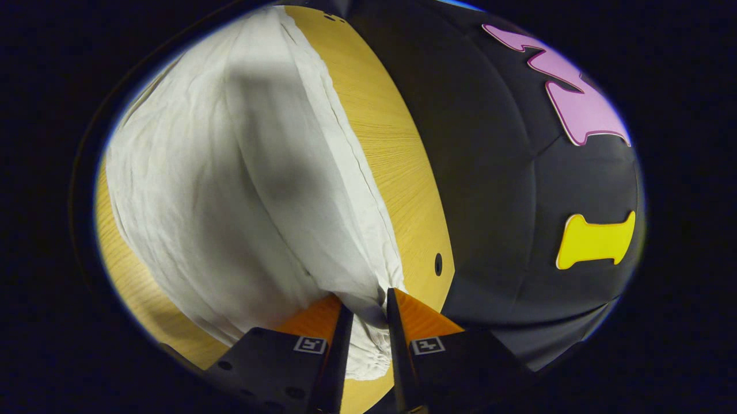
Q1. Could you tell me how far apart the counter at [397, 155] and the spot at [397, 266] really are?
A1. approx. 19.4 centimeters

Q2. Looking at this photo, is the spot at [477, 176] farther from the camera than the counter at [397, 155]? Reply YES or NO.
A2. YES

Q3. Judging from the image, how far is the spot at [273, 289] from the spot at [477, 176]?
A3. approx. 40.9 centimeters

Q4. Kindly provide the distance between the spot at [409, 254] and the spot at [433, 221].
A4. approx. 14.5 centimeters

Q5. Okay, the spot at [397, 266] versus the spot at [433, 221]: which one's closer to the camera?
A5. the spot at [397, 266]

